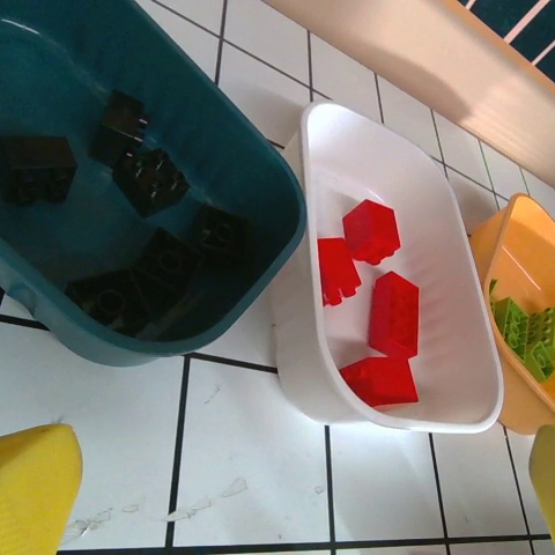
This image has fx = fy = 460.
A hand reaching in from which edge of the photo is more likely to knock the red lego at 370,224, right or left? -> right
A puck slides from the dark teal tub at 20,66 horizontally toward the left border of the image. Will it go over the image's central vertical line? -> no
